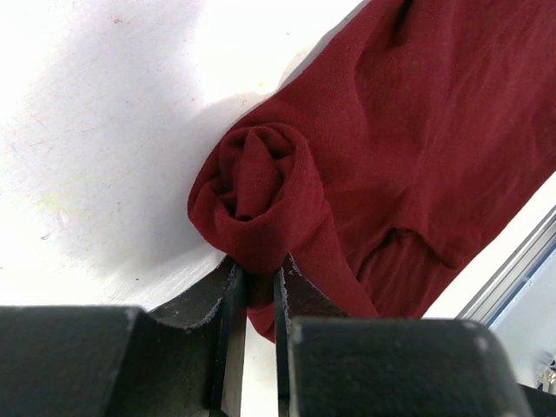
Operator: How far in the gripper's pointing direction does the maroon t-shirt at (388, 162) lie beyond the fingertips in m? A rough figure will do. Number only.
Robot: 0.05
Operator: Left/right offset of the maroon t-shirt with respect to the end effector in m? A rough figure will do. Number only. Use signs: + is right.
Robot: 0.06
